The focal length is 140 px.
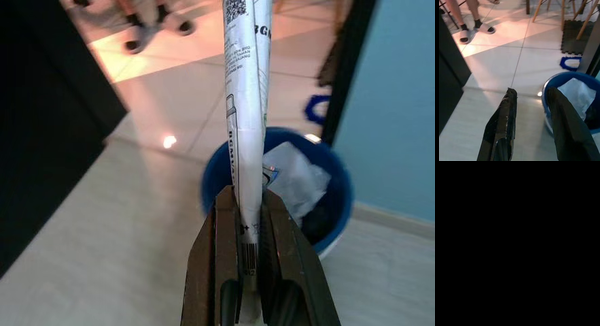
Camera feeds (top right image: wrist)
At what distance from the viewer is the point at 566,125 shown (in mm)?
68

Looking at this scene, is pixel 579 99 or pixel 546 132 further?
pixel 546 132

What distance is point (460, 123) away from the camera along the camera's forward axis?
813 mm

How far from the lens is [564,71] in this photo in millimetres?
1007

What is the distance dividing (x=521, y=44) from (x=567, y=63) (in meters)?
0.441

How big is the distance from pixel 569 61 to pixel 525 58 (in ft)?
1.139

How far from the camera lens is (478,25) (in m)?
1.369

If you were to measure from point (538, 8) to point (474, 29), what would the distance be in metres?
0.689

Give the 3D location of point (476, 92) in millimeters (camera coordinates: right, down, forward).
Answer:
(-298, 83, 938)

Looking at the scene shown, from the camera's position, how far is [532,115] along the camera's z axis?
81.5 centimetres

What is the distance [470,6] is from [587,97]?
125.4 centimetres

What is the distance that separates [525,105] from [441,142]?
52.1 cm

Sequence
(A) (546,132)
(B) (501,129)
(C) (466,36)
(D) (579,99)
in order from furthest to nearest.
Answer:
1. (C) (466,36)
2. (A) (546,132)
3. (D) (579,99)
4. (B) (501,129)

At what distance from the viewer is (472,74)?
3.423 ft

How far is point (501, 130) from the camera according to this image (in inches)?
2.49

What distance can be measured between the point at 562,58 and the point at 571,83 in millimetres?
500

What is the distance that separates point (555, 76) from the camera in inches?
24.28

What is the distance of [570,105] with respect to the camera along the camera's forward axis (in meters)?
0.080

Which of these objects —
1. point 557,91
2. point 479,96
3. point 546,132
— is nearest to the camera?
point 557,91

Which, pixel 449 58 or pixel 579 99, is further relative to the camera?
pixel 449 58

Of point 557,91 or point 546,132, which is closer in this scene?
point 557,91

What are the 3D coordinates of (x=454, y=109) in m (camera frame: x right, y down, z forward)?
(-0.413, 0.186, 0.870)

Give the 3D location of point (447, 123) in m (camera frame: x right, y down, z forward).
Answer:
(-0.437, 0.259, 0.820)
